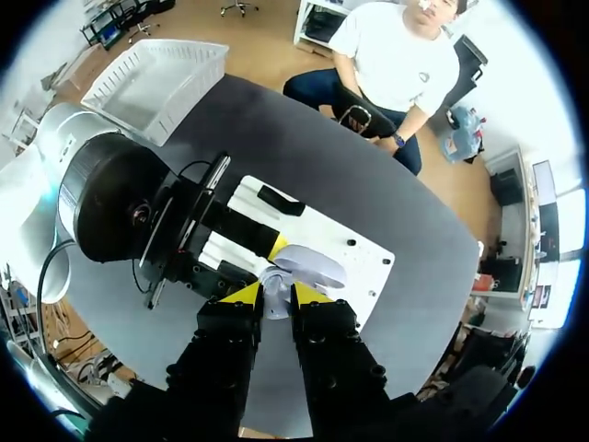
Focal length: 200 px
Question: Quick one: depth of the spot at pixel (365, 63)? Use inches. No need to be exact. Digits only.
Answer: 19

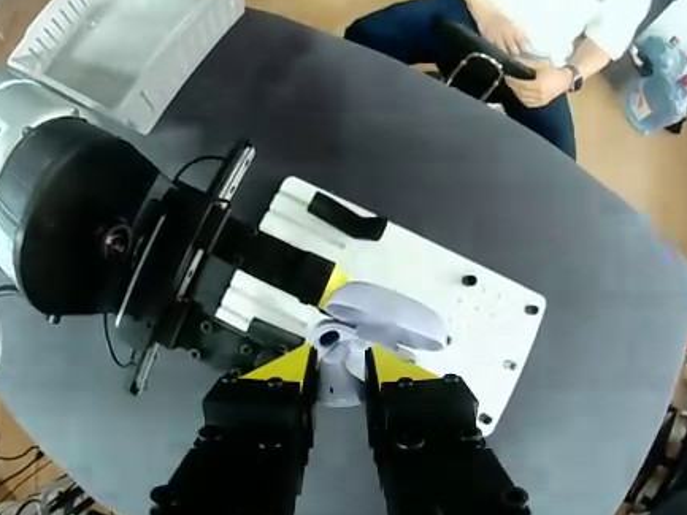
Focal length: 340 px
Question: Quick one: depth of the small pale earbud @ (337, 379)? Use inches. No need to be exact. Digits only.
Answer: 4

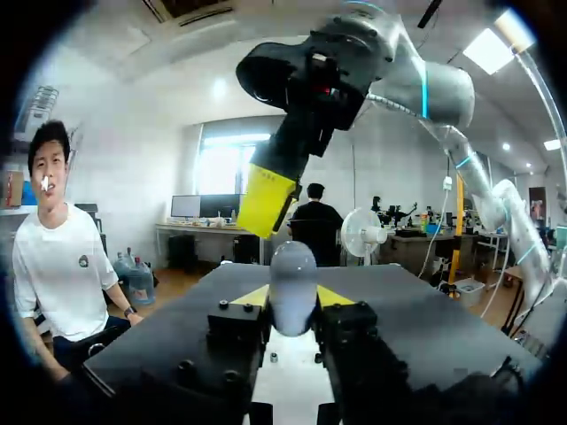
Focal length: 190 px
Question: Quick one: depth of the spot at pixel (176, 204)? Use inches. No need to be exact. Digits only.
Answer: 99

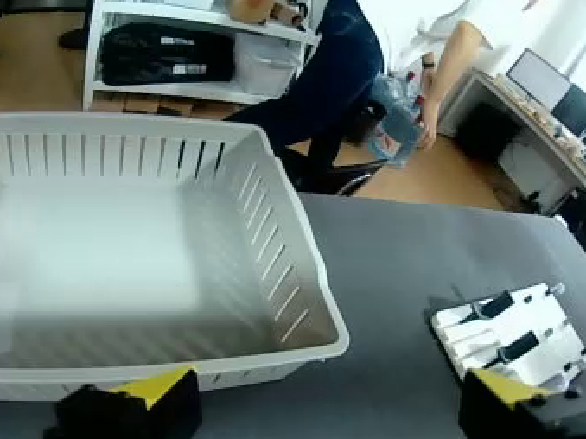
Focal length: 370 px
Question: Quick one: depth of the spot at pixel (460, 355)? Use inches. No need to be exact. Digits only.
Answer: 13

